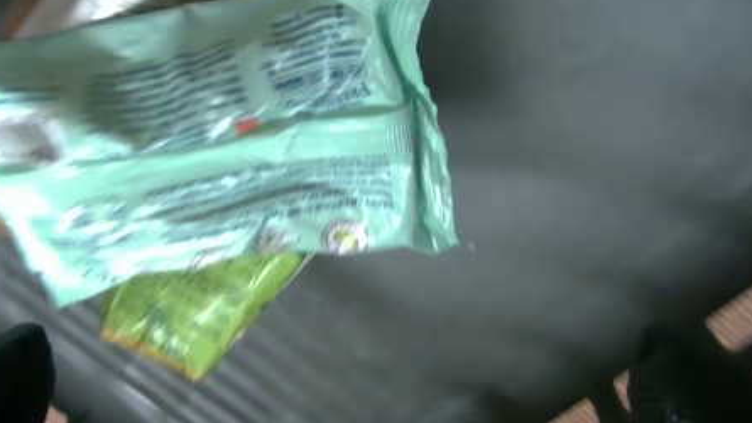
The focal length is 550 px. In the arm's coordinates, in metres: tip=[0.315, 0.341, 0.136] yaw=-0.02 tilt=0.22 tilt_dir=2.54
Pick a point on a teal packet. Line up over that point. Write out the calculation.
Teal packet: at (196, 134)
Where the gripper would land: (365, 229)
Error right in the picture ≈ -0.038 m
Error up in the picture ≈ 0.027 m
Picture right, in the arm's axes = (cos(yaw), sin(yaw)) = (cos(-0.02), sin(-0.02)) = (1.000, -0.020)
Picture up, in the arm's axes = (-sin(yaw), cos(yaw)) = (0.020, 1.000)
Move = error right · picture right + error up · picture up = -0.038 · (1.000, -0.020) + 0.027 · (0.020, 1.000) = (-0.037, 0.028) m
New position = tip + move = (0.315, 0.341) + (-0.037, 0.028) = (0.278, 0.369) m
Distance to move = √((-0.037)² + 0.028²) = 0.046 m
Lined up already (within 0.02 m)? 0.046 ≥ 0.02, so no
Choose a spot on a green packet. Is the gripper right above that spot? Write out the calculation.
Green packet: at (178, 312)
Where the gripper would land: (365, 229)
Error right in the picture ≈ -0.058 m
Error up in the picture ≈ -0.037 m
Picture right, in the arm's axes = (cos(yaw), sin(yaw)) = (cos(-0.02), sin(-0.02)) = (1.000, -0.020)
Picture up, in the arm's axes = (-sin(yaw), cos(yaw)) = (0.020, 1.000)
Move = error right · picture right + error up · picture up = -0.058 · (1.000, -0.020) + (-0.037) · (0.020, 1.000) = (-0.059, -0.036) m
New position = tip + move = (0.315, 0.341) + (-0.059, -0.036) = (0.256, 0.305) m
Distance to move = √((-0.059)² + (-0.036)²) = 0.069 m
Lined up (within 0.02 m)? 0.069 ≥ 0.02, so no
